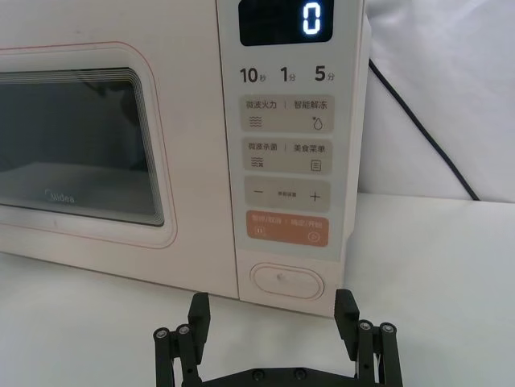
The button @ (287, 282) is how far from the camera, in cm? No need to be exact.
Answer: I'd estimate 25 cm.
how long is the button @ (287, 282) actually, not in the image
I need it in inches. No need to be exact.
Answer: 2 in.
